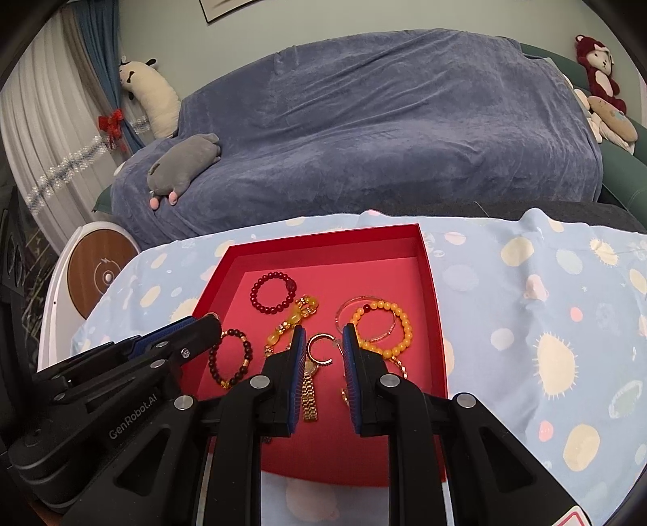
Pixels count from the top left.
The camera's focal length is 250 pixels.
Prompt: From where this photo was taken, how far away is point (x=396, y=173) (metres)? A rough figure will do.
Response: 0.71 metres

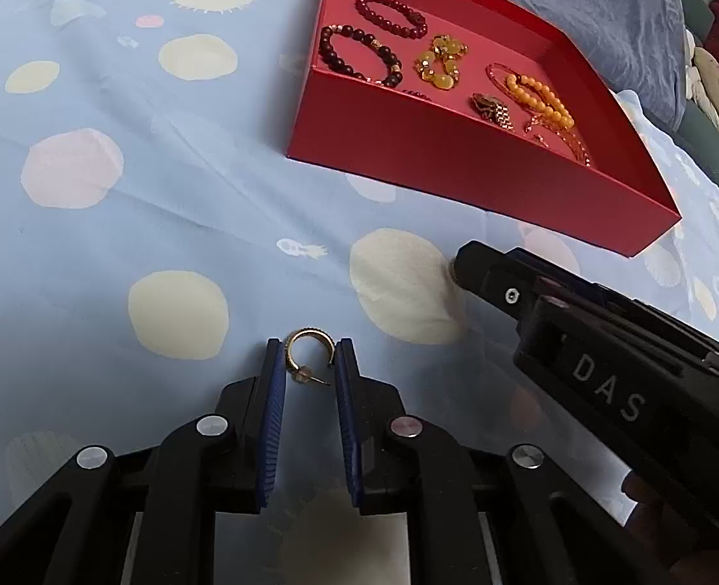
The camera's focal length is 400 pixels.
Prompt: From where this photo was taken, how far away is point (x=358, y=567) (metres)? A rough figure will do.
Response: 0.11 metres

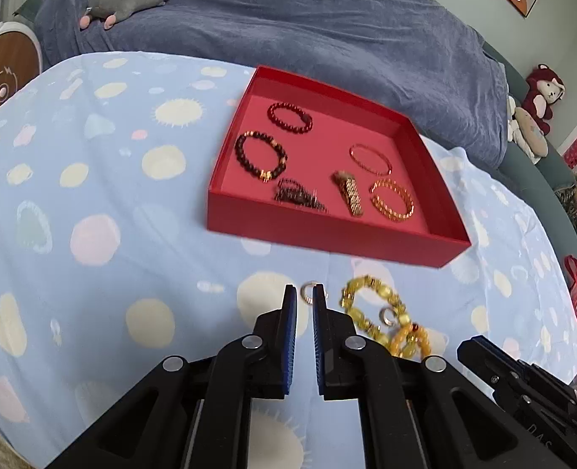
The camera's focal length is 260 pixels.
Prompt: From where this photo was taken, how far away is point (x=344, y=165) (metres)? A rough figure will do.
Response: 0.30 metres

